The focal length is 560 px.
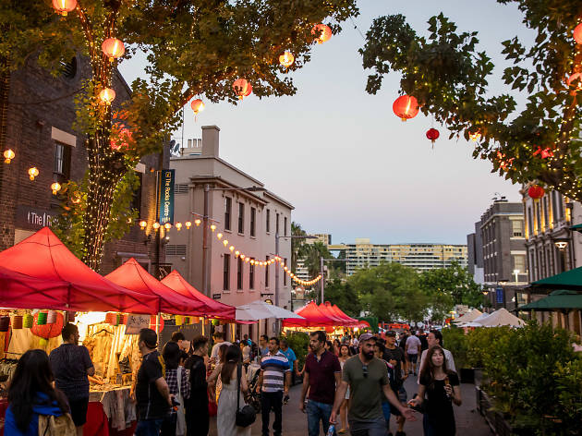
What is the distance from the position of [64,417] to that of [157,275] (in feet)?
59.2

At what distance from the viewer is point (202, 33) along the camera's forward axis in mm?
12367

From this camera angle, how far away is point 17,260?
359 inches

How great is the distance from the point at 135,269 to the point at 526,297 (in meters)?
43.9

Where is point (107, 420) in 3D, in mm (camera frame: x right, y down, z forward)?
(-3016, 3336, 9258)

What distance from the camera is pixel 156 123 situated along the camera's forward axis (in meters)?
12.5

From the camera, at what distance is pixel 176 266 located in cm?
2984

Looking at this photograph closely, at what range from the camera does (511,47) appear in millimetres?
8266

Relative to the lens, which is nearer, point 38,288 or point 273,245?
point 38,288

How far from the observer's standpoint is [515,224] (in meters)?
62.6

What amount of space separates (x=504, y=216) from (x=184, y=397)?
60083mm

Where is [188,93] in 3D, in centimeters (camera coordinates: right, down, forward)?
(-232, -283, 1280)

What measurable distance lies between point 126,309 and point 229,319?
5350 mm

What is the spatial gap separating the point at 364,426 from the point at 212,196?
2340cm

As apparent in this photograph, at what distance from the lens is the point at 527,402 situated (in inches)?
311

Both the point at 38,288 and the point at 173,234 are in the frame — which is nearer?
the point at 38,288

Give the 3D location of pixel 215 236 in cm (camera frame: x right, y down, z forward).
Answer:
(-403, 101, 3012)

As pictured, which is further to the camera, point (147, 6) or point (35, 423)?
point (147, 6)

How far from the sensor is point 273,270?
1603 inches

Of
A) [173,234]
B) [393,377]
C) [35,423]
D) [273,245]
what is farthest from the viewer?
[273,245]

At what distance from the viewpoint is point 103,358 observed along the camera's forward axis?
462 inches

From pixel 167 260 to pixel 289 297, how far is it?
15970mm

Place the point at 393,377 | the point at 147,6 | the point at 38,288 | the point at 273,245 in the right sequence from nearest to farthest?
the point at 38,288
the point at 393,377
the point at 147,6
the point at 273,245
